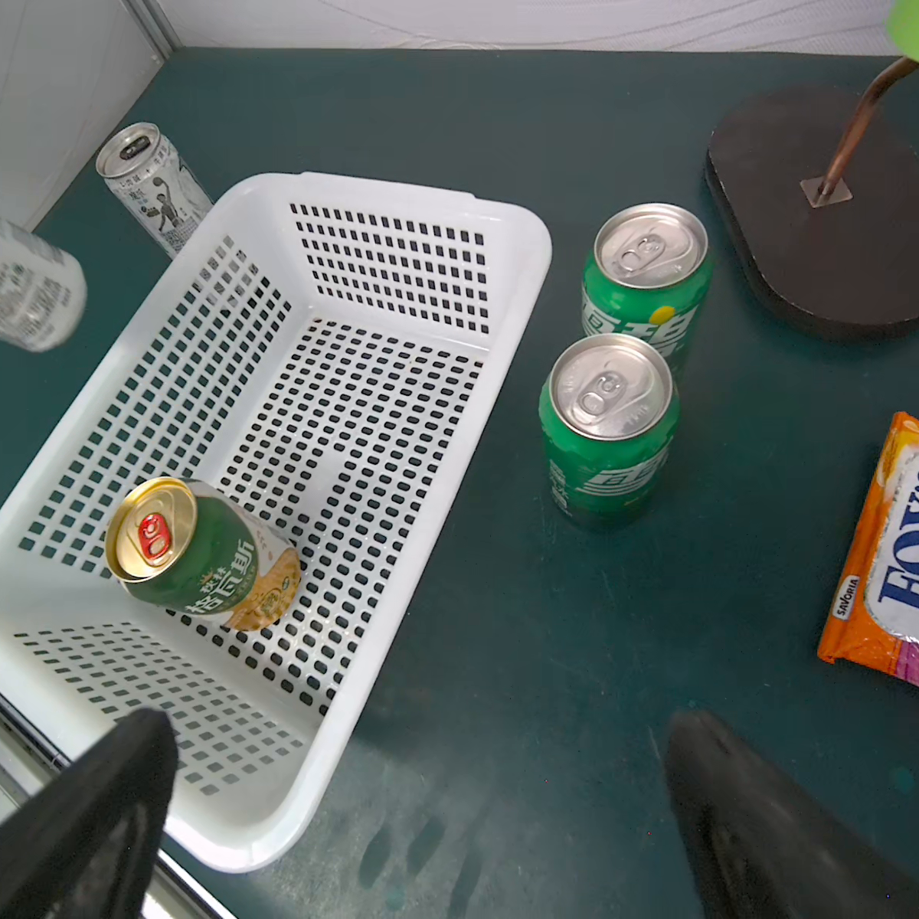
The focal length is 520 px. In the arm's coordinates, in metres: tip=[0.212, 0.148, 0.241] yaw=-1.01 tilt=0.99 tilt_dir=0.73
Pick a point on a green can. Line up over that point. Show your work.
Green can: at (606, 403)
Going straight down, the gripper lands at: (511, 755)
Gap right in the picture ~ 0.067 m
Gap up in the picture ~ 0.137 m
Picture right, in the arm's axes = (cos(yaw), sin(yaw)) = (cos(-1.01), sin(-1.01)) = (0.532, -0.847)
Picture up, in the arm's axes = (-sin(yaw), cos(yaw)) = (0.847, 0.532)
Move = gap right * picture right + gap up * picture up = 0.067 * (0.532, -0.847) + 0.137 * (0.847, 0.532) = (0.152, 0.016) m
Target = tip + move = (0.212, 0.148) + (0.152, 0.016) = (0.364, 0.164) m
Length of the move = sqrt(0.152**2 + 0.016**2) = 0.153 m
Lined up to begin with (within 0.02 m)? 0.153 >= 0.02, so no
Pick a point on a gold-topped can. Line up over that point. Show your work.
Gold-topped can: at (192, 557)
Going straight down, the gripper lands at: (511, 755)
Gap right in the picture ~ -0.146 m
Gap up in the picture ~ 0.082 m
Picture right, in the arm's axes = (cos(yaw), sin(yaw)) = (cos(-1.01), sin(-1.01)) = (0.532, -0.847)
Picture up, in the arm's axes = (-sin(yaw), cos(yaw)) = (0.847, 0.532)
Move = gap right * picture right + gap up * picture up = -0.146 * (0.532, -0.847) + 0.082 * (0.847, 0.532) = (-0.008, 0.167) m
Target = tip + move = (0.212, 0.148) + (-0.008, 0.167) = (0.204, 0.315) m
Length of the move = sqrt((-0.008)**2 + 0.167**2) = 0.167 m
Lined up to begin with (within 0.02 m)? 0.167 >= 0.02, so no
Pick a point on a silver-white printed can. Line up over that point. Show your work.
Silver-white printed can: at (146, 174)
Going straight down, the gripper lands at: (511, 755)
Gap right in the picture ~ -0.231 m
Gap up in the picture ~ 0.361 m
Picture right, in the arm's axes = (cos(yaw), sin(yaw)) = (cos(-1.01), sin(-1.01)) = (0.532, -0.847)
Picture up, in the arm's axes = (-sin(yaw), cos(yaw)) = (0.847, 0.532)
Move = gap right * picture right + gap up * picture up = -0.231 * (0.532, -0.847) + 0.361 * (0.847, 0.532) = (0.183, 0.388) m
Target = tip + move = (0.212, 0.148) + (0.183, 0.388) = (0.395, 0.536) m
Length of the move = sqrt(0.183**2 + 0.388**2) = 0.429 m
Lined up to begin with (within 0.02 m)? 0.429 >= 0.02, so no
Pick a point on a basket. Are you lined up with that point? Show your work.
Basket: at (299, 374)
Going straight down, the gripper lands at: (511, 755)
Gap right in the picture ~ -0.155 m
Gap up in the picture ~ 0.269 m
Picture right, in the arm's axes = (cos(yaw), sin(yaw)) = (cos(-1.01), sin(-1.01)) = (0.532, -0.847)
Picture up, in the arm's axes = (-sin(yaw), cos(yaw)) = (0.847, 0.532)
Move = gap right * picture right + gap up * picture up = -0.155 * (0.532, -0.847) + 0.269 * (0.847, 0.532) = (0.145, 0.274) m
Target = tip + move = (0.212, 0.148) + (0.145, 0.274) = (0.357, 0.422) m
Length of the move = sqrt(0.145**2 + 0.274**2) = 0.310 m
Lined up (within 0.02 m)? 0.310 >= 0.02, so no
